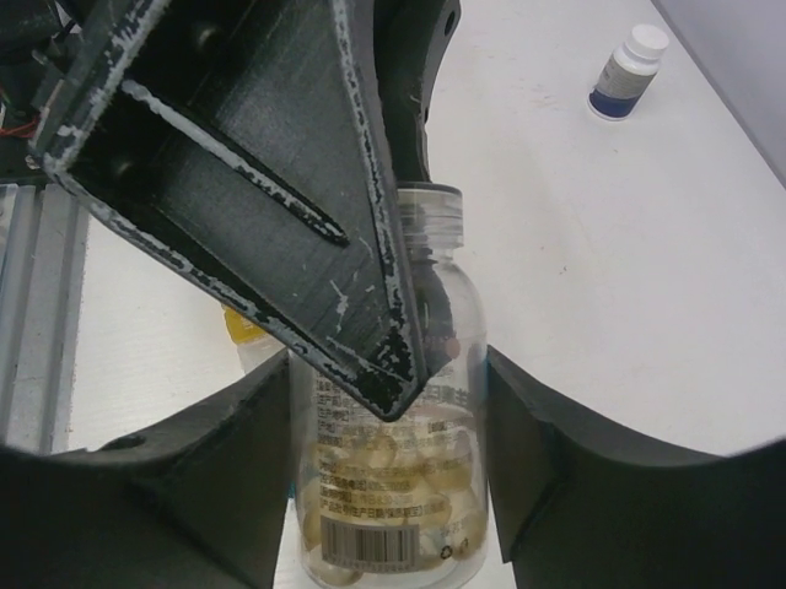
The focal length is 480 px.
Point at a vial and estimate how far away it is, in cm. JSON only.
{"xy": [631, 68], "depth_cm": 48.7}
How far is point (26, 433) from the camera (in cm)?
32.9
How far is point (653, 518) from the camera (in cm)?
5.3
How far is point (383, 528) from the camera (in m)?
0.104
